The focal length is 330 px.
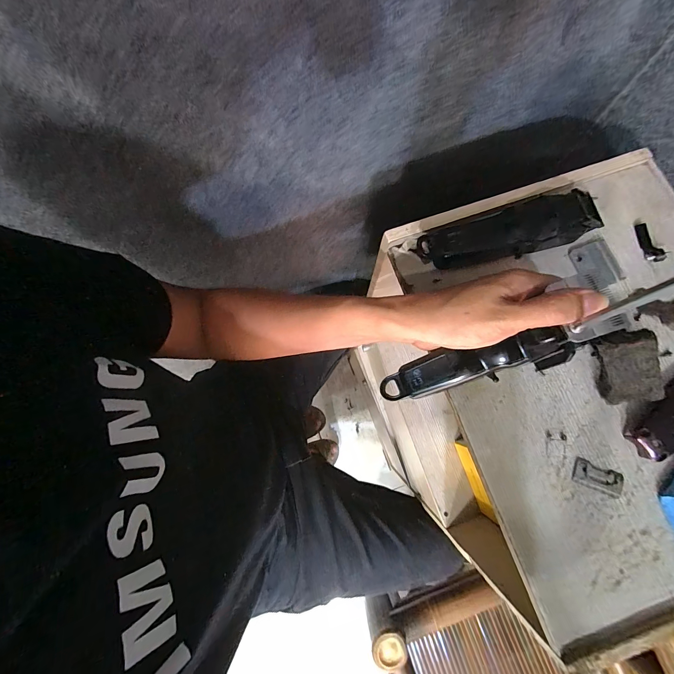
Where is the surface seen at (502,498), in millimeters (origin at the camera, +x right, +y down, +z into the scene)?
(145, 142, 287)

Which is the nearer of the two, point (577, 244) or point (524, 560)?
point (524, 560)

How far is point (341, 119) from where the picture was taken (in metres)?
0.349

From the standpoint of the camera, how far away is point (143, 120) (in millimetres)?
278

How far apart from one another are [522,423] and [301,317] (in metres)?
0.229

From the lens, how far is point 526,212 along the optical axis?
1.008 ft

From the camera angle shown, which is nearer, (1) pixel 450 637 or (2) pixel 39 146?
(2) pixel 39 146

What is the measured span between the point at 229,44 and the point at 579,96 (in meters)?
0.450

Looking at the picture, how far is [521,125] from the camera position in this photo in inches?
18.28

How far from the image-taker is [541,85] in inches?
16.09

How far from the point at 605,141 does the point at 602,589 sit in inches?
19.62

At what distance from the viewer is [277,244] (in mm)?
543

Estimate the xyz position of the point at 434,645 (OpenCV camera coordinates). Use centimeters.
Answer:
(24.8, 78.3, 83.0)

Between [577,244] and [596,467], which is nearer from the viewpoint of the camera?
[596,467]

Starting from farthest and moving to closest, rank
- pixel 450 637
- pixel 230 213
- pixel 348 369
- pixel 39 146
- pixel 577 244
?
pixel 348 369 > pixel 450 637 > pixel 230 213 > pixel 577 244 > pixel 39 146

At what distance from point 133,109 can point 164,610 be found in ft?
1.206

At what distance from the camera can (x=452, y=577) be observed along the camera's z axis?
28.79 inches

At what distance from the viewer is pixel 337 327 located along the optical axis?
12.35 inches

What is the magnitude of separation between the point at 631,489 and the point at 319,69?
18.07 inches

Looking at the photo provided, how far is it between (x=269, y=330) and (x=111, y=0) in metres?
0.258

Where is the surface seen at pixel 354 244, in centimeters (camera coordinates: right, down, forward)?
(3.3, -18.1, 63.9)

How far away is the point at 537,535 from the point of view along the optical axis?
0.278 metres

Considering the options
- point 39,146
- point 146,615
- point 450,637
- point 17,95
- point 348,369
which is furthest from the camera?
point 348,369
